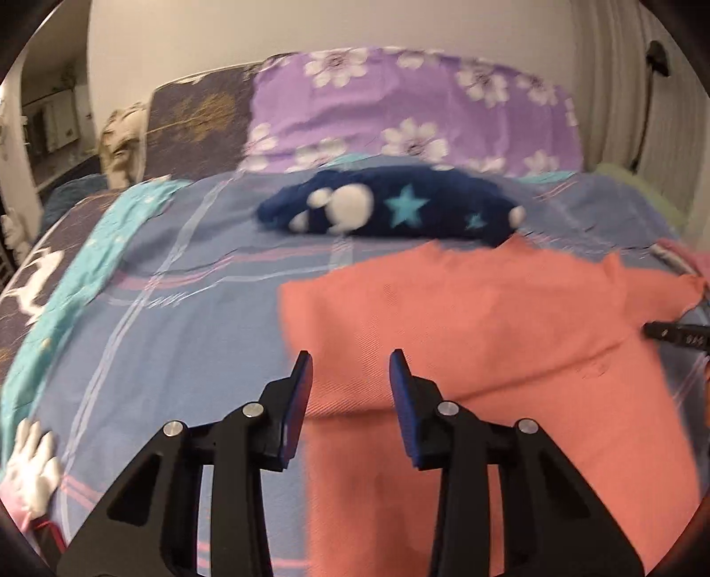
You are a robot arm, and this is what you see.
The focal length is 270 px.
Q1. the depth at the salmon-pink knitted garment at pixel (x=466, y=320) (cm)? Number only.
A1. 22.9

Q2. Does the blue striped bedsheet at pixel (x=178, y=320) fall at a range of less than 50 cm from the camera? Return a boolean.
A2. true

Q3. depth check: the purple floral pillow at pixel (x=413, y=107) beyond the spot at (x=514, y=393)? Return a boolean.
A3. true

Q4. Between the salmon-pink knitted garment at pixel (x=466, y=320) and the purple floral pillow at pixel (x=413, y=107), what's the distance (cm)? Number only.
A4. 90.5

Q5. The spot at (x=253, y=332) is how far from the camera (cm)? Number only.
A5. 23.9

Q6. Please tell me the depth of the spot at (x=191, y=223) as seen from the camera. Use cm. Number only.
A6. 44.9

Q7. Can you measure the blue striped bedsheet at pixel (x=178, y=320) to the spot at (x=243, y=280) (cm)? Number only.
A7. 9.6

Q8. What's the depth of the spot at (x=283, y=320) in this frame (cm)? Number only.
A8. 22.5

